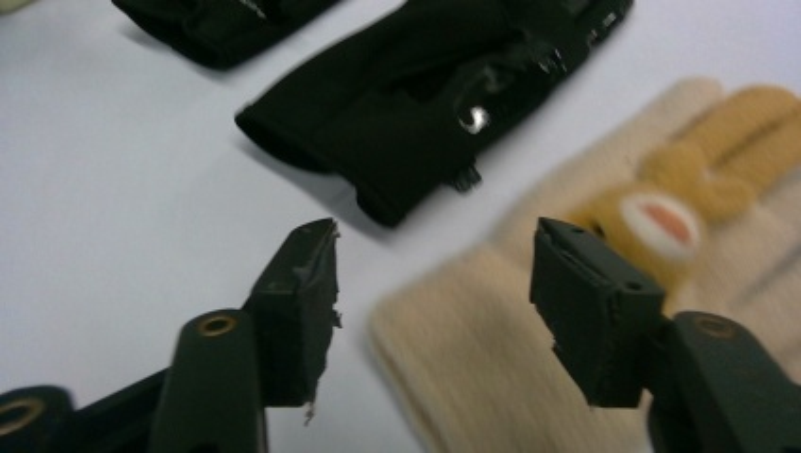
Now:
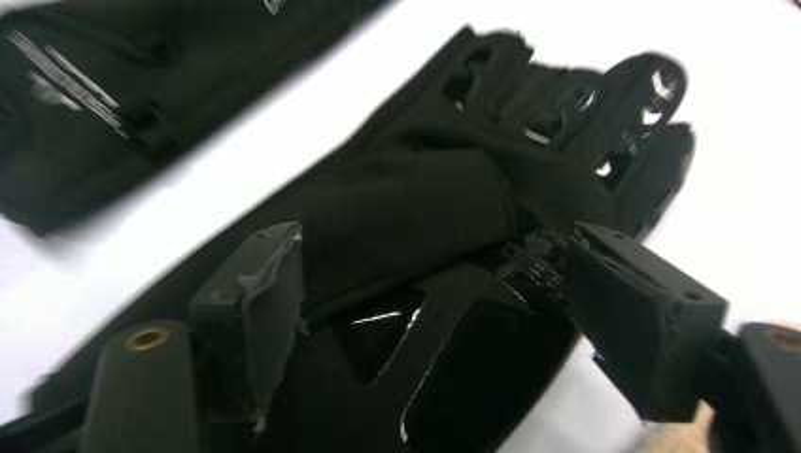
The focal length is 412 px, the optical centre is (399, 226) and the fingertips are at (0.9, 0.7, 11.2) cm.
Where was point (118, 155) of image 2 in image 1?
[257, 25]
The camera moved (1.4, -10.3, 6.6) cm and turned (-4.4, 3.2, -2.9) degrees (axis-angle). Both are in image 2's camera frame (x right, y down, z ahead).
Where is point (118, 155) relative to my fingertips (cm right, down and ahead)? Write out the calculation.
In image 1: (257, 25)
Lens distortion: small
Without the rotation = (257, 25) rotated by (4.4, -3.2, 2.9) degrees = (236, -29)
Parallax in y = -29 − 155 = -184 px
Pixels from centre = -29 − 226 = -255 px
Depth = (focal length × move down − pixels from centre × move ahead) ÷ parallax = (412 × (-10.3) − (-255) × 6.6) ÷ (-184) = (-4243.6 − (-1683)) ÷ (-184) = -2560.6 ÷ (-184) = 13.9 cm
Right of the camera = (x − centre x) × depth ÷ focal length = (118 − 399) × 13.9 ÷ 412 = -9.5 cm
Down from the camera = (y − centre y) × depth ÷ focal length = (155 − 226) × 13.9 ÷ 412 = -2.4 cm
Offset = (right, down, depth) − fingertips = (-9.5, -2.4, 13.9) − (0.9, 0.7, 11.2) = (-10.4, -3.1, 2.7) cm
Between the fingers? no
